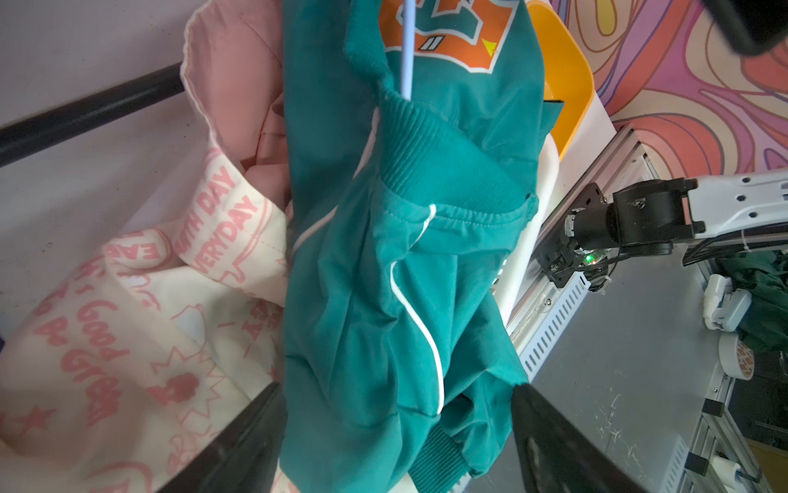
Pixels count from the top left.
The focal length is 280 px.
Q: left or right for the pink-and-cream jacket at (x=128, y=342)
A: left
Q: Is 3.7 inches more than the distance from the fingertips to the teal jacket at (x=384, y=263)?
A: yes
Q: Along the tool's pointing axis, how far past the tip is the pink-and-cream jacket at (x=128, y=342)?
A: 0.9 inches
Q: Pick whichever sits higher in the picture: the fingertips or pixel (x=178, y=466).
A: the fingertips
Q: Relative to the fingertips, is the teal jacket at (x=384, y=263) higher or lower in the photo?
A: higher
